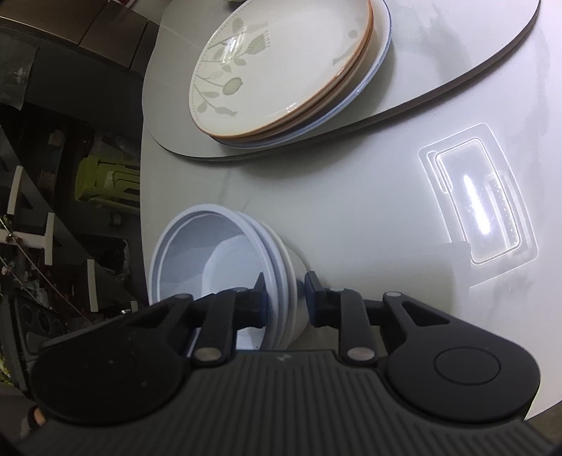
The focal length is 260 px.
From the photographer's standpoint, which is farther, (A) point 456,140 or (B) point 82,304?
(B) point 82,304

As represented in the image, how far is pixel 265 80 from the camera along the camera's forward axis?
8.16 inches

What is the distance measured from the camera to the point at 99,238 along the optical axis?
163.1 centimetres

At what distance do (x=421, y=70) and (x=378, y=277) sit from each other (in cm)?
16.0

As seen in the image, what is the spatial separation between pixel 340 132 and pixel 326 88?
62 mm

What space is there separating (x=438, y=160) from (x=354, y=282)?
4.31 inches

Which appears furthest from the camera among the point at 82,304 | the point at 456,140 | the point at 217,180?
the point at 82,304

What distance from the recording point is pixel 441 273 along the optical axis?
151mm

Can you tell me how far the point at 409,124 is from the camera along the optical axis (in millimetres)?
175

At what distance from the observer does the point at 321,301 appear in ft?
0.34

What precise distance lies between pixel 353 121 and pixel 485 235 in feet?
0.42

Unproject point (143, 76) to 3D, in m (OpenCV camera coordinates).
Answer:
(-0.753, -0.746, 1.091)

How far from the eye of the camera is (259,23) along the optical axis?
8.59 inches

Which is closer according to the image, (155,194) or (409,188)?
(409,188)

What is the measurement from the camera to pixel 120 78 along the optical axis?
1.04m

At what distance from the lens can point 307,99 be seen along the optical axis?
14.1 centimetres

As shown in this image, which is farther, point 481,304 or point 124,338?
point 481,304

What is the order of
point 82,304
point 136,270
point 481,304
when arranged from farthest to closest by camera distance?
point 136,270
point 82,304
point 481,304

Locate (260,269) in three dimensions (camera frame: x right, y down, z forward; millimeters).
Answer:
(-16, 35, 168)

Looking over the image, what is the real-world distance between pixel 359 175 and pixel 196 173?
0.21m

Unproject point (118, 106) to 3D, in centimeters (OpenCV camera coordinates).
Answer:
(-99.6, -66.0, 122.9)

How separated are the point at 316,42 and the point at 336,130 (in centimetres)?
8.0

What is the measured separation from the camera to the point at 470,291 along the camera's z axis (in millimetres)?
137
